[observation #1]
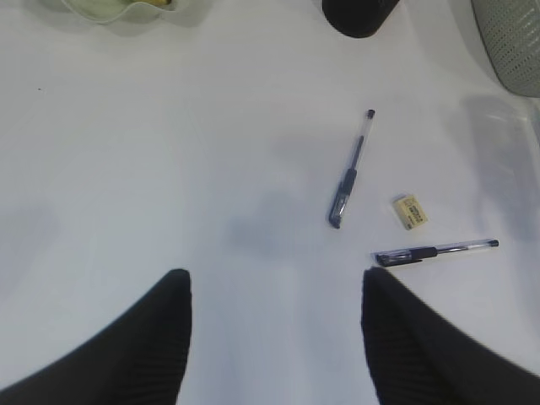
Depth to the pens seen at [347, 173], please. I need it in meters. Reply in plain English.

Close to 0.430 metres.

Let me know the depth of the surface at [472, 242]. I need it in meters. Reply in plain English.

Somewhere near 0.452 metres.

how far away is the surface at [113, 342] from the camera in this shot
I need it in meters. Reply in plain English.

It's 0.081 metres away.

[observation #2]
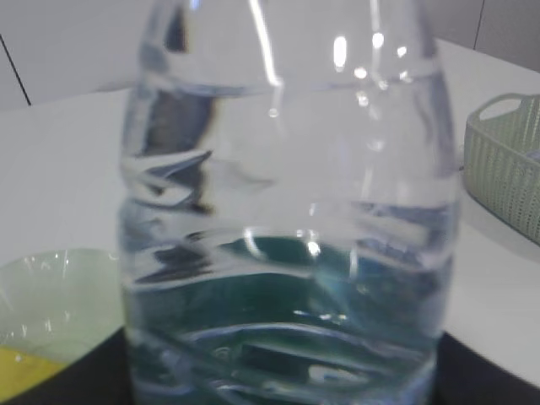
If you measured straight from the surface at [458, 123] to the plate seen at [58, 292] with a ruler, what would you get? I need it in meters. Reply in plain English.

~0.596 metres

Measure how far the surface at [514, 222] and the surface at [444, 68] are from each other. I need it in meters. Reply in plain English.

Somewhere around 0.496 metres.

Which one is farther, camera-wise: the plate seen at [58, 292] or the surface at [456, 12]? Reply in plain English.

The surface at [456, 12] is farther.

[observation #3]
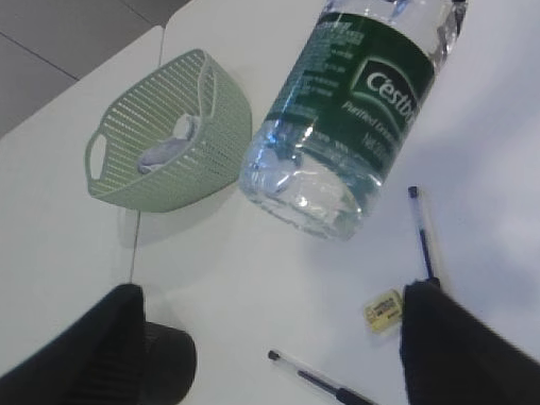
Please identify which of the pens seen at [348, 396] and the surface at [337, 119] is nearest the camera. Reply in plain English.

That would be the surface at [337, 119].

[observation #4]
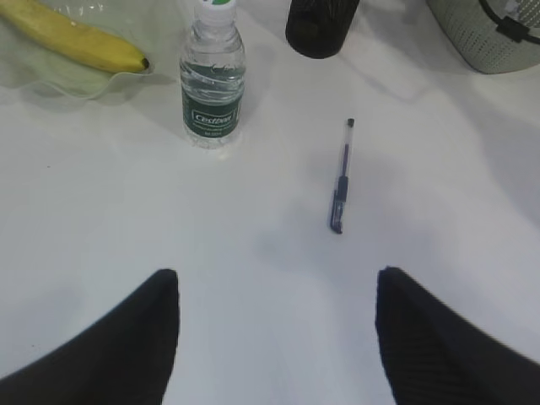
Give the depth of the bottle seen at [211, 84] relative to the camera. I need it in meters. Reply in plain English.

That's 0.367 metres.

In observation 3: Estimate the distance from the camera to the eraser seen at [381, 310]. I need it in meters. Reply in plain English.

Looks like 0.424 metres.

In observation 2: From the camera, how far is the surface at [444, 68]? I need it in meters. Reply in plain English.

It's about 0.847 metres away.

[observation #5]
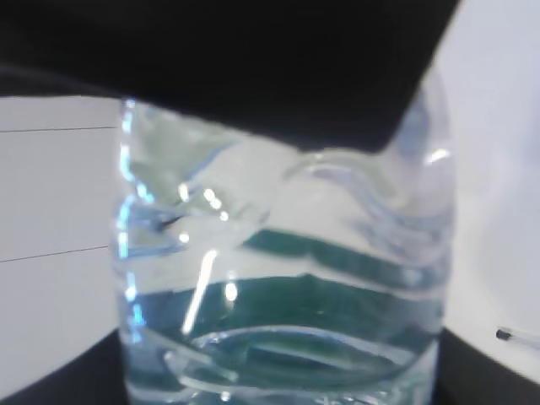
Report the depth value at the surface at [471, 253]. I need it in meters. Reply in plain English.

It's about 0.352 metres away.

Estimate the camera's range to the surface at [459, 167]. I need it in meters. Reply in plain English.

Roughly 0.352 metres from the viewpoint.

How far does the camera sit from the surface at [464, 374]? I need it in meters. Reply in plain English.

Around 0.068 metres.

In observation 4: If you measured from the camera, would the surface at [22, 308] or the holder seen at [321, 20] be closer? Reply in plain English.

The surface at [22, 308] is closer.

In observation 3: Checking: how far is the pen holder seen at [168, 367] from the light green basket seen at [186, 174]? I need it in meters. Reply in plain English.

Best guess: 0.201 metres.

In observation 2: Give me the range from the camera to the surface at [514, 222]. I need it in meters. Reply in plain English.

Estimated at 0.448 metres.

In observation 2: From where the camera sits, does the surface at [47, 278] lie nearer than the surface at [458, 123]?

yes

